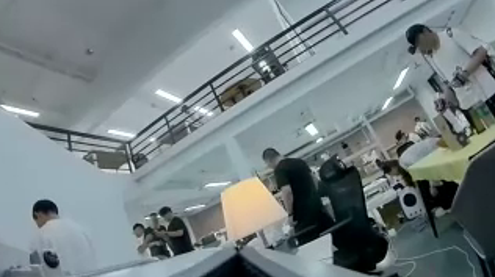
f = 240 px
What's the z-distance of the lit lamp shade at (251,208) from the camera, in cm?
71.2
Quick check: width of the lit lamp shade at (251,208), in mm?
164
